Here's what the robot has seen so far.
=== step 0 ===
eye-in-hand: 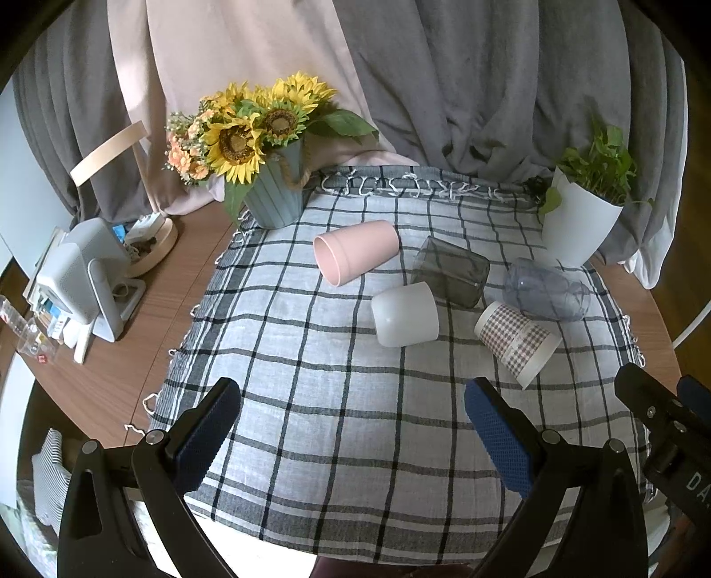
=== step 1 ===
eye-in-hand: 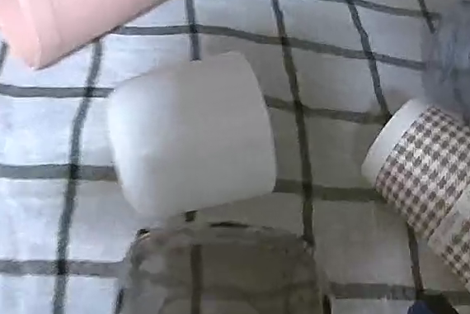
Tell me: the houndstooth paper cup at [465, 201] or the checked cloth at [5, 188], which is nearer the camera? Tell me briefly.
The houndstooth paper cup is closer.
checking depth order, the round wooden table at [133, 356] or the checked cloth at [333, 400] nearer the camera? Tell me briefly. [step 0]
The closer one is the checked cloth.
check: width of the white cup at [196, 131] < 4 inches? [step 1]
Yes.
